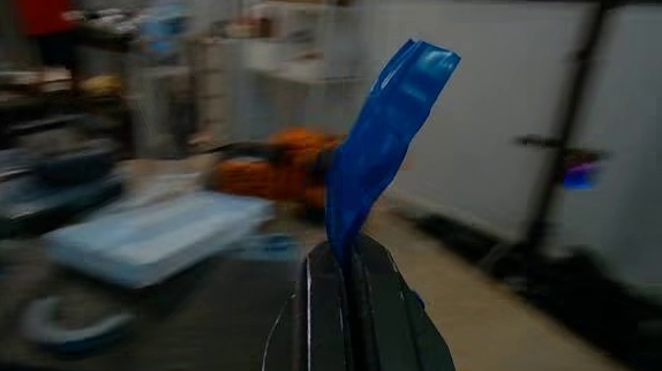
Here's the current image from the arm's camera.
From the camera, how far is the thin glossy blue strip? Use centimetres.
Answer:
8.7 cm.
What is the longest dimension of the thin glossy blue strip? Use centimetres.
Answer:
4.2 cm.
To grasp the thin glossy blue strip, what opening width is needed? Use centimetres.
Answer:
1.2 cm.
